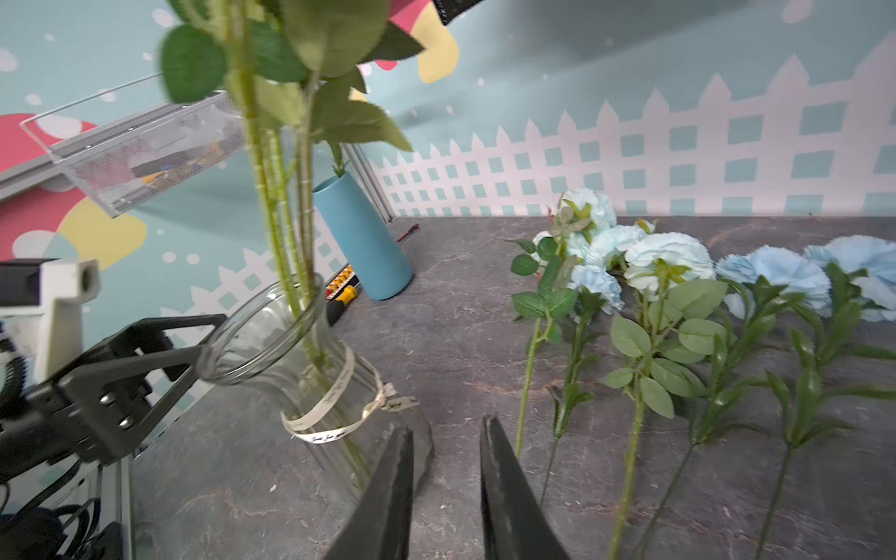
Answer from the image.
- So is the thin green stem at 639,401 left of the fingers, or right of them?
[A] right
[B] left
- [A] right
